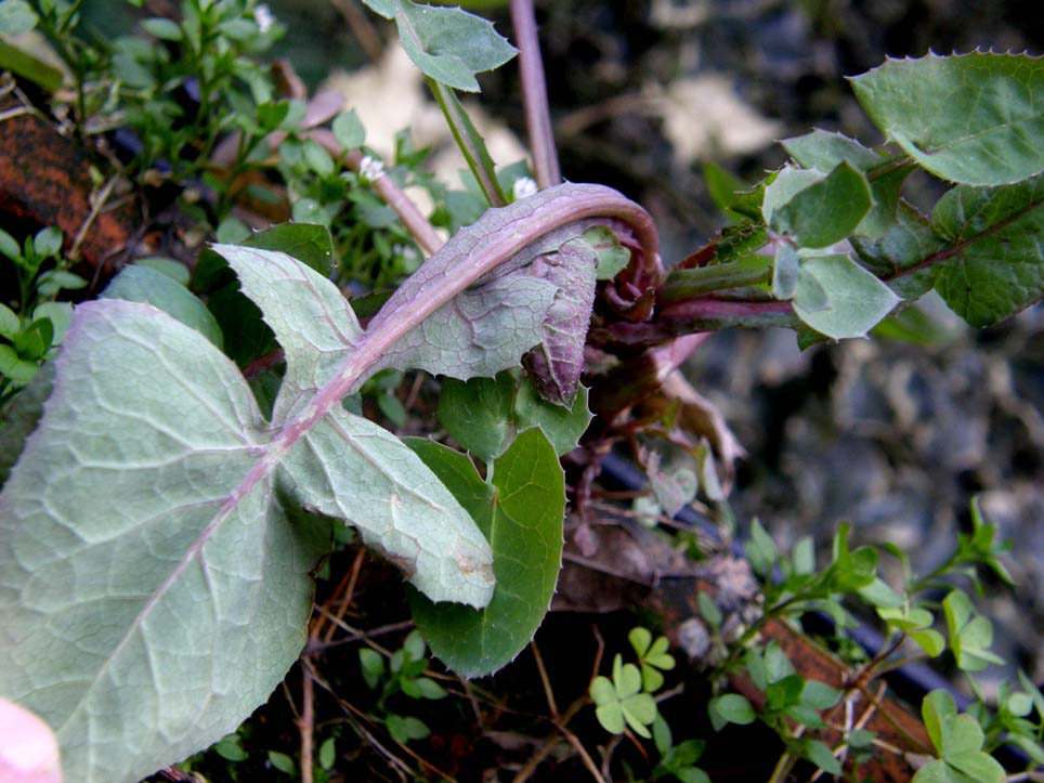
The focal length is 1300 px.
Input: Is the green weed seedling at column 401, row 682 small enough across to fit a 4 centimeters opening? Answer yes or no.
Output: yes
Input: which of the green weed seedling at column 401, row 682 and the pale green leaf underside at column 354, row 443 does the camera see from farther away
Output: the green weed seedling
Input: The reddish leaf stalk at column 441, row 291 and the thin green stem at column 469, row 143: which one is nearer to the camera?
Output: the reddish leaf stalk
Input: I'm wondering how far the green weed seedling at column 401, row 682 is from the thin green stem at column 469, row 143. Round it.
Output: 10 centimeters
